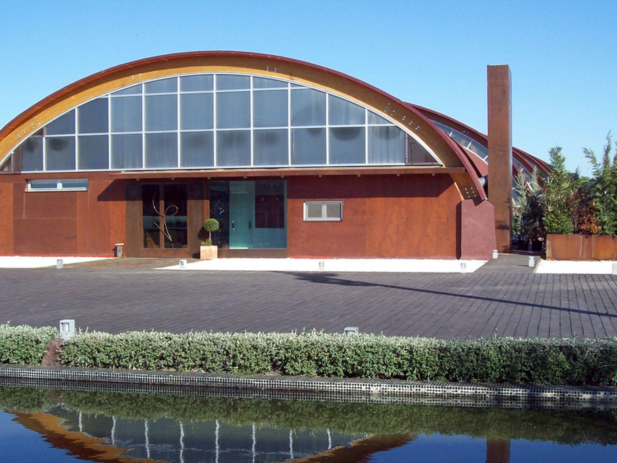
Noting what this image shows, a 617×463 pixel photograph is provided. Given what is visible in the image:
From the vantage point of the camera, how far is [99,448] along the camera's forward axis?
6.19 m

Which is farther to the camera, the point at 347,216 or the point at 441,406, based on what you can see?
the point at 347,216

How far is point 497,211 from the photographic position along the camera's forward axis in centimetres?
2658

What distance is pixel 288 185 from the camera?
2582 centimetres

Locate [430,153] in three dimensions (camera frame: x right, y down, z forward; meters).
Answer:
(4.15, -2.66, 24.57)

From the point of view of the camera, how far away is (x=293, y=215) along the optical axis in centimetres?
2587

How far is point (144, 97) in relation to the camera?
87.5 feet

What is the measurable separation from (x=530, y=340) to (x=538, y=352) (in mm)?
216

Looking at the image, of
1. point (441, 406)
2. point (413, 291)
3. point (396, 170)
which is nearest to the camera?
point (441, 406)

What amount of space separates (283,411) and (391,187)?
18.5 m

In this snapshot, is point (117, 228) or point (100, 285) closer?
point (100, 285)

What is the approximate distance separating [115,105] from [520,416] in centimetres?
2289

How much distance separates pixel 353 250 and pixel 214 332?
15637 millimetres

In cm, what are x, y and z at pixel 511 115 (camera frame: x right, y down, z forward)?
(764, -437, 2722)

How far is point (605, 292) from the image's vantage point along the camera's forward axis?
14.8 metres

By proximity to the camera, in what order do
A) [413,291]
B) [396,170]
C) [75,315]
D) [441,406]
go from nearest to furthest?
1. [441,406]
2. [75,315]
3. [413,291]
4. [396,170]

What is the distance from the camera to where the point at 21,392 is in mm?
8133

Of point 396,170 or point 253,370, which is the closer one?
point 253,370

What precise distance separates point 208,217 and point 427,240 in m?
7.90

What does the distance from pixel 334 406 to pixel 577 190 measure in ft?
64.1

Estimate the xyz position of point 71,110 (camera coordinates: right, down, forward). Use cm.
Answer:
(-894, -454, 2713)

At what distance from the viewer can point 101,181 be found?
2685 centimetres

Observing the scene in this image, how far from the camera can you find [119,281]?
18.3 m
